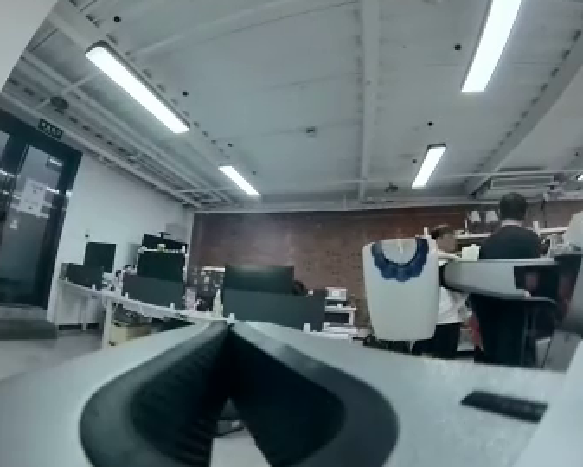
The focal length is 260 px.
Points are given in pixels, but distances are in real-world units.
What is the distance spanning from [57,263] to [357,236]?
4.905m

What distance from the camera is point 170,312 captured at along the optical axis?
2.153 m

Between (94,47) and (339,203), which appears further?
(339,203)

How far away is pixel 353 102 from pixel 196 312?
99.93 inches

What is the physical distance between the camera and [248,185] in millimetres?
3883

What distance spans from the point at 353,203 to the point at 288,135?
2.311 m

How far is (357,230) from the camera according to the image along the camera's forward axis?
4.962 m

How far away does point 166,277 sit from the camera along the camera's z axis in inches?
92.89

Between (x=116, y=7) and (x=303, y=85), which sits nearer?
(x=116, y=7)

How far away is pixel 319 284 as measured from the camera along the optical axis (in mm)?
4855

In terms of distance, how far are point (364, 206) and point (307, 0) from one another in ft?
12.925

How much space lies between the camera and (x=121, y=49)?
5.085 feet

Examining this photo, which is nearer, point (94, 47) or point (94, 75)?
point (94, 47)

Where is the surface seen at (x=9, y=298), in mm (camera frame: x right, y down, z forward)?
(-3364, 983, 2066)

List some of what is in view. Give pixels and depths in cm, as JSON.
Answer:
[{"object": "cup", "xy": [398, 291], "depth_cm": 25.4}]

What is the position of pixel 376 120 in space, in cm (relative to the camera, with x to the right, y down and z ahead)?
(101.4, -126.0, 285.3)

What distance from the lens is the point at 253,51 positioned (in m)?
1.798

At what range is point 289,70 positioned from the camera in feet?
6.700
